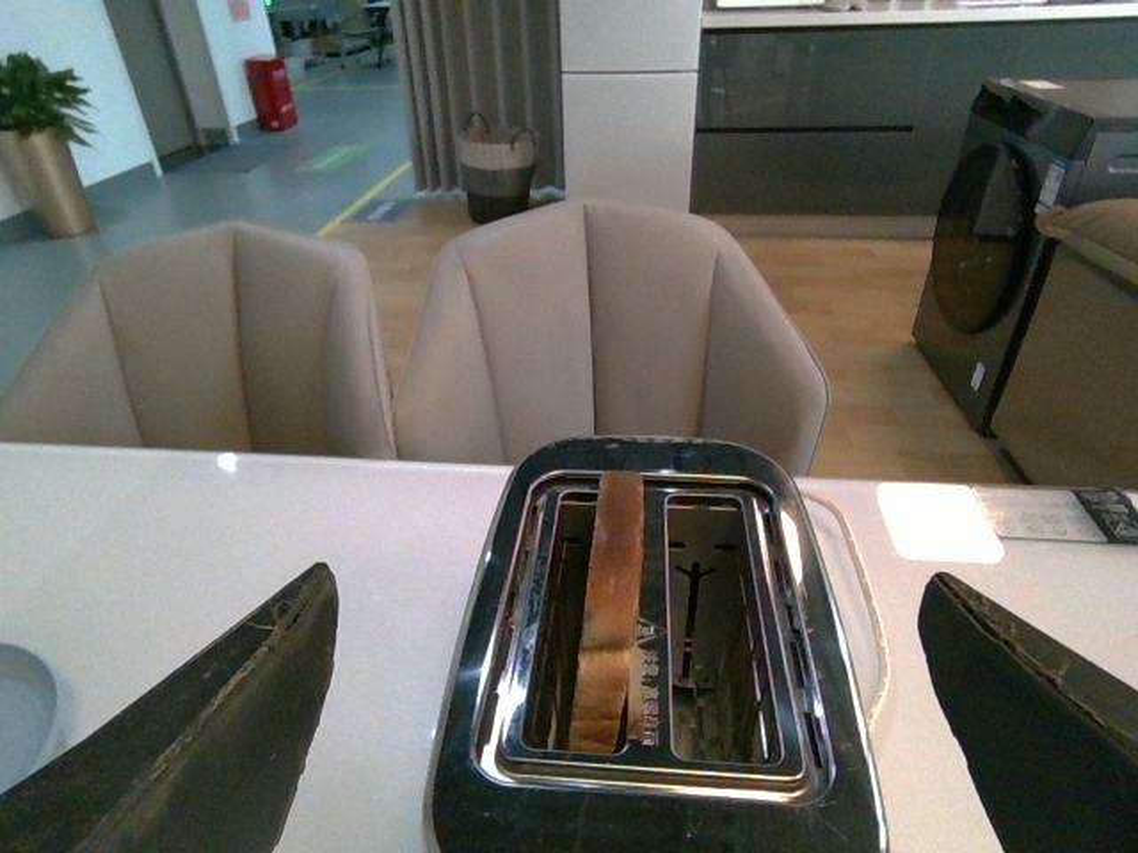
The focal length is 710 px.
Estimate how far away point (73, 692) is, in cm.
48.1
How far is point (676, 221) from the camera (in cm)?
85.0
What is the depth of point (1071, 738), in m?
0.07
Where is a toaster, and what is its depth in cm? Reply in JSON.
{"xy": [653, 782], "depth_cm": 22.4}
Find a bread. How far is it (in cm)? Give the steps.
Location: (619, 606)
Endpoints: (585, 609), (636, 615)
Size in pixels = sqrt((636 - 585)^2 + (615 - 609)^2) = 51 px
Real size: about 1.8 cm
Distance = focal length * real size / size in pixels = 710 * 1.8 / 51 = 25.1 cm
